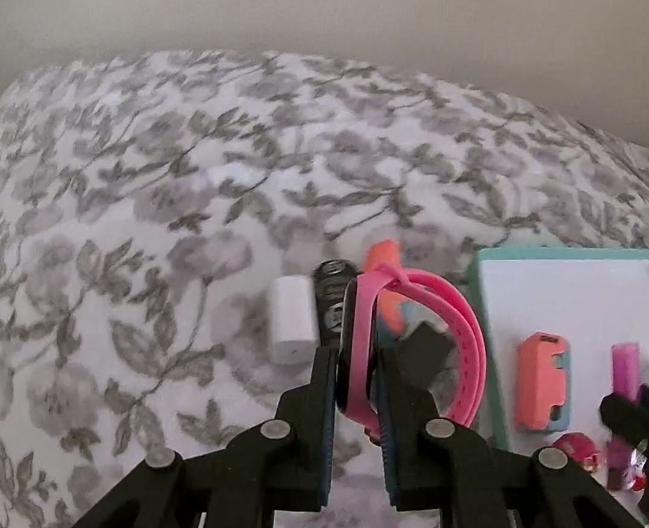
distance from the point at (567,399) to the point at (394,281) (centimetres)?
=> 18.1 cm
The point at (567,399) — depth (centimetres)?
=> 19.7 cm
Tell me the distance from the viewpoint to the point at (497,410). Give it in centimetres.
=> 19.8 cm
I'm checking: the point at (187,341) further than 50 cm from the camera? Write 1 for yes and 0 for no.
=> 0
